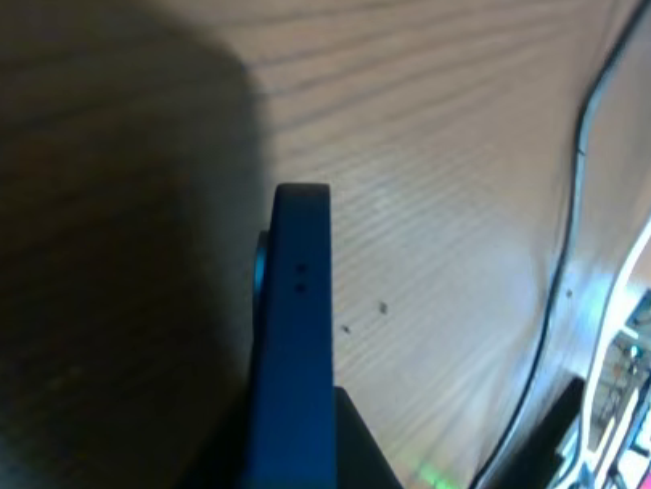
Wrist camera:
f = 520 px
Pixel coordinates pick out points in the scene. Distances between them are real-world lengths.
distance from pixel (7, 378) to pixel (235, 254)	4 cm.
pixel (491, 221) distance from pixel (497, 197)	1 cm.
distance from camera to pixel (7, 378)	6 cm.
pixel (420, 216) depth estimate	13 cm.
lens-to-pixel (491, 221) distance	17 cm.
far object pixel (563, 135) vs pixel (497, 197)	Pixel (563, 135).
pixel (257, 427) → pixel (420, 216) length	9 cm.
